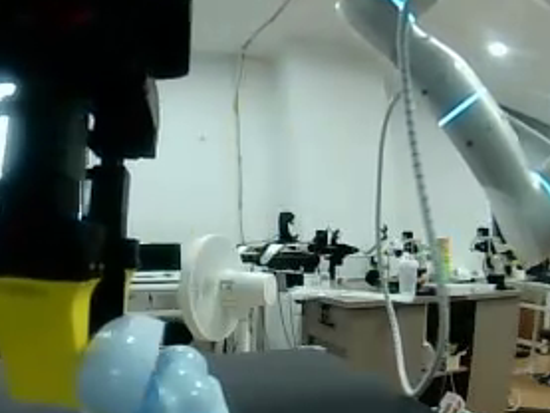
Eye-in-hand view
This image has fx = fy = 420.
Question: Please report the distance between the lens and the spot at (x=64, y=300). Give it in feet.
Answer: 0.3 feet

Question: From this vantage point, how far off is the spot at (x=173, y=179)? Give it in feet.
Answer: 9.0 feet

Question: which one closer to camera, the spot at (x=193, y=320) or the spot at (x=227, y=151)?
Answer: the spot at (x=193, y=320)

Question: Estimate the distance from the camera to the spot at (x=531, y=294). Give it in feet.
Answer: 6.5 feet

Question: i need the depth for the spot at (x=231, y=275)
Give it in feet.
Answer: 3.8 feet

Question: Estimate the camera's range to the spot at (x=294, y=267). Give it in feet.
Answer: 5.8 feet

